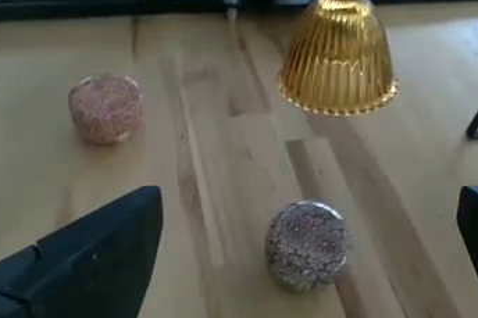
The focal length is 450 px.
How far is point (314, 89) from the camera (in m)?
0.242
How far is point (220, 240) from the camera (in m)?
0.357
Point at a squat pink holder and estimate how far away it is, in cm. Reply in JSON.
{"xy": [106, 110], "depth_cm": 38.4}
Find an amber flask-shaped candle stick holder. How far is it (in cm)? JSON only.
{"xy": [338, 14], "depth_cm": 23.4}
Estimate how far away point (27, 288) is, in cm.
6.0
